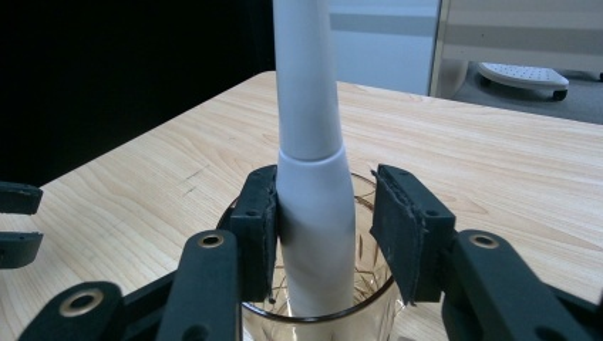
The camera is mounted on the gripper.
Query: If you measured straight from the white electric toothbrush at (313, 185) to the surface at (433, 245) with a ruler, what would you get?
Result: 3.3 cm
Query: If you measured straight from the surface at (415, 161) to the surface at (262, 290) with a ruler, what would you get?
Result: 26.1 cm
Query: If you measured straight from the surface at (175, 212) to the surface at (27, 149) with a ruler, what would you get?
Result: 93.7 cm
Query: If you measured straight from the surface at (575, 104) to the surface at (525, 178) with a ruler, what would you get?
Result: 152.4 cm
Query: Is the surface at (27, 149) nearer than 50 cm to the camera or not? Answer yes or no.
Result: no
Query: Depth estimate for the white electric toothbrush at (313, 185), please.
Result: 8.3 cm
